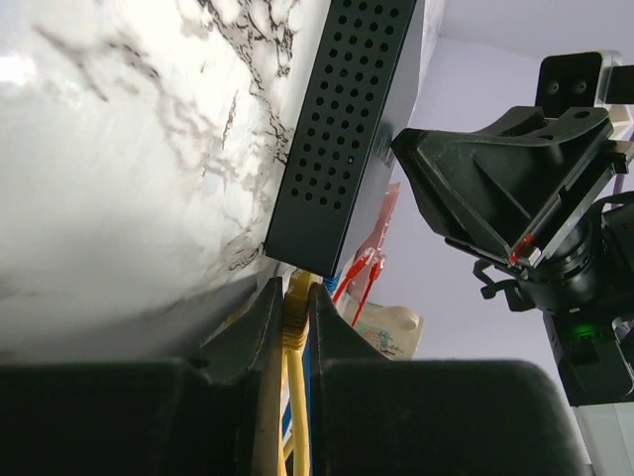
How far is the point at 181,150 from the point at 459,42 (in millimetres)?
842

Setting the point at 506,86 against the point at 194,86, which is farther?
the point at 506,86

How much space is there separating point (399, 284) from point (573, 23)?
0.523 meters

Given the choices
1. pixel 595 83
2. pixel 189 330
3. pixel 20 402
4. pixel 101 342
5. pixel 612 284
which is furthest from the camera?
pixel 612 284

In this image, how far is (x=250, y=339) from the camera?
3.56 inches

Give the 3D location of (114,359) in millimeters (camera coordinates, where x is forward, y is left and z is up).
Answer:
(71, 38, -22)

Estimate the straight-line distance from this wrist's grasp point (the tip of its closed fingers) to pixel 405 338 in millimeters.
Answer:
570

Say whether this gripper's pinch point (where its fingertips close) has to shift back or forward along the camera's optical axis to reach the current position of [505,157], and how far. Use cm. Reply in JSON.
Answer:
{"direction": "forward", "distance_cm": 5.3}

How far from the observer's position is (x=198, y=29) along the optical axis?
6.3 centimetres

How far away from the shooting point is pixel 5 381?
0.032m

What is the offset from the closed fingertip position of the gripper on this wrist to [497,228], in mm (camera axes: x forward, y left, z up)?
(58, -102, 26)

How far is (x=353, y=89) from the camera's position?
4.87 inches

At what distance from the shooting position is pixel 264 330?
9.5 centimetres

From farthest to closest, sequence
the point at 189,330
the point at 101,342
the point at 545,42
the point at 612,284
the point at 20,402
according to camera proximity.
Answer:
the point at 545,42, the point at 612,284, the point at 189,330, the point at 101,342, the point at 20,402

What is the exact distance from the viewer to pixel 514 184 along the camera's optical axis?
0.208 m

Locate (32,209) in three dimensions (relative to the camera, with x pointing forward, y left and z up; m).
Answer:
(0.045, 0.034, 0.004)

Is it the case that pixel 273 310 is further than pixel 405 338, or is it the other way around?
pixel 405 338

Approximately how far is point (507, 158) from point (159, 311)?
18.9cm

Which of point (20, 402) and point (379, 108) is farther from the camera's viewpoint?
point (379, 108)

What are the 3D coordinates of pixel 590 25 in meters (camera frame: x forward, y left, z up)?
(0.587, -0.415, 0.332)

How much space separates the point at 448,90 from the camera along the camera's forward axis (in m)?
0.768

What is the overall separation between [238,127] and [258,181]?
0.024 meters

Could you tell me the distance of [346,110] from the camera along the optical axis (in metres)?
0.124

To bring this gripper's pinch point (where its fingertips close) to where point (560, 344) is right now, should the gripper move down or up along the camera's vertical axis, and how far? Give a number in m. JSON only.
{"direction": "down", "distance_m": 0.056}

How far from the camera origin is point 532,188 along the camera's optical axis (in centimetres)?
21.2

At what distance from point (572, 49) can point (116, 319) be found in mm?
836
